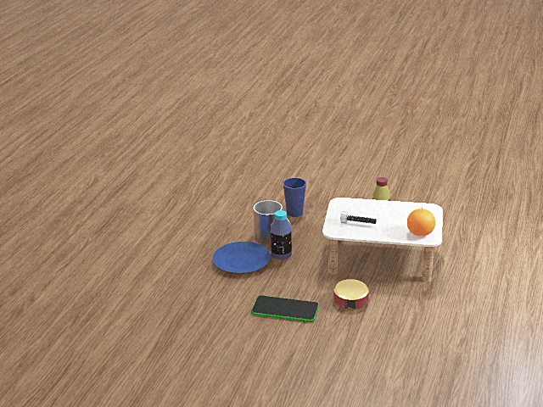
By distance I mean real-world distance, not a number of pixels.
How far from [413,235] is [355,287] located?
201mm

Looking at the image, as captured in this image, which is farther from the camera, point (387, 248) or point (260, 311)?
point (387, 248)

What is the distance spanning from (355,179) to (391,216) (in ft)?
1.465

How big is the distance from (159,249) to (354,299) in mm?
579

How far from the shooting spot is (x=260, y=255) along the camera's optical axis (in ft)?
7.762

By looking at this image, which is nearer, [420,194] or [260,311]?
[260,311]

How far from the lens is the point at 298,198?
2.518 metres

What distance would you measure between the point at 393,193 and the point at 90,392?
3.729 feet

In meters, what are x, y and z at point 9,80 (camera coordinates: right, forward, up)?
(-1.028, 3.523, 0.485)

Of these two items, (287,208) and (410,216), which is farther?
(287,208)

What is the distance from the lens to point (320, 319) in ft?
6.998

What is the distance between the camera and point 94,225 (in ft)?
8.310

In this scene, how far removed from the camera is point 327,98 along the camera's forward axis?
10.814 feet

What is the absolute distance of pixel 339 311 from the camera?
7.080 ft

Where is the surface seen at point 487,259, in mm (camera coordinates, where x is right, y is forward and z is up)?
(563, 2341, -147)

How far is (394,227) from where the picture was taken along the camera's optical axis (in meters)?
2.267

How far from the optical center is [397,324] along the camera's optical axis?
2110 mm

